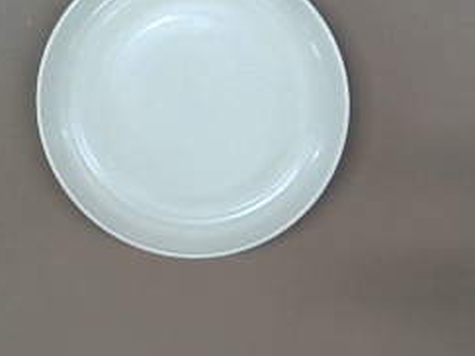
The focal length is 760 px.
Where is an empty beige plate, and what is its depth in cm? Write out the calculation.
Position in the image: (192, 100)
Edge pixels: (36, 104), (350, 104)
Apparent span = 350 - 36 = 314 px
Real span ~ 20.0 cm
Depth = focal length * real span / apparent span = 760 * 20.0 / 314 = 48.4 cm
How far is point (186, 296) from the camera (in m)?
0.535
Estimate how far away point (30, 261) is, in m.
0.533
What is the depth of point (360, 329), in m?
0.537
